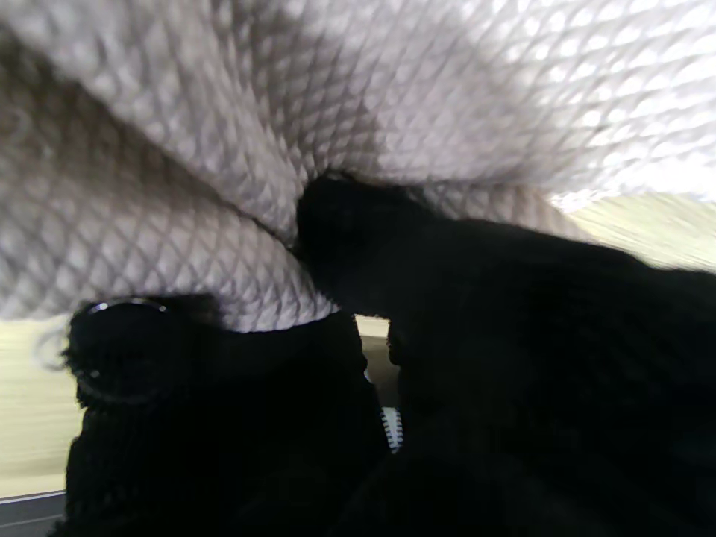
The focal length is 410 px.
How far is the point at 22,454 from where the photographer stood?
232 mm

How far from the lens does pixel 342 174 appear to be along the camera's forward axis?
88mm

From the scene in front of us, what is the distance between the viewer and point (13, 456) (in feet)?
0.759

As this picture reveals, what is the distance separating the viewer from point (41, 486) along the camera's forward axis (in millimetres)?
338

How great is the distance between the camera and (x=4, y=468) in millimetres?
254

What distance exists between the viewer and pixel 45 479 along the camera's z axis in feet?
1.031

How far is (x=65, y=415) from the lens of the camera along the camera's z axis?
0.182 m
